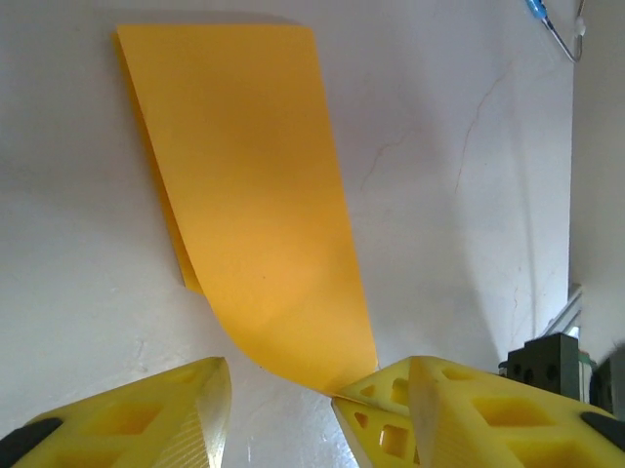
Using depth, how far is the spot at <177, 385> from the spot at <464, 400>?
Options: 117 millimeters | 55 millimeters
55 millimeters
What is the depth value of the spot at <62, 125>?
Options: 209 millimeters | 131 millimeters | 333 millimeters | 82 millimeters
131 millimeters
Find the distance between the spot at <333, 71> and the camera.
Options: 421 millimeters | 213 millimeters
213 millimeters
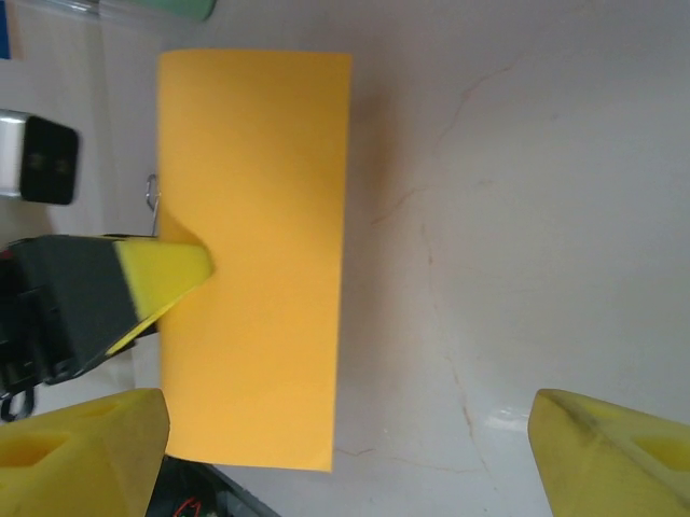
Using depth, how far is the spot at <529, 102> from the spot at <143, 119>?
Options: 543 millimeters | 1036 millimeters
543 millimeters
What is the depth value of the spot at <130, 119>?
Options: 615 millimeters | 334 millimeters
615 millimeters
Find the distance between the spot at <681, 239> and the camera.
Options: 206 millimeters | 128 millimeters
128 millimeters
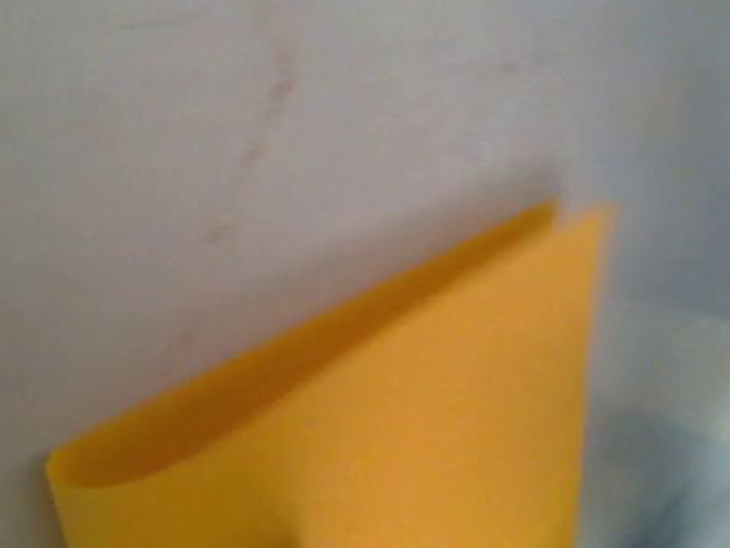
Using depth, how far is the spot at <643, 59> from the spot at <537, 174>?
Options: 37 millimeters | 56 millimeters
37 millimeters
What is the depth value of the spot at <537, 174>?
Options: 262 millimeters | 26 millimeters | 56 millimeters | 122 millimeters
122 millimeters
Find the distance between the spot at <623, 413> and the camera.
Options: 78 millimeters | 54 millimeters | 112 millimeters | 163 millimeters
163 millimeters
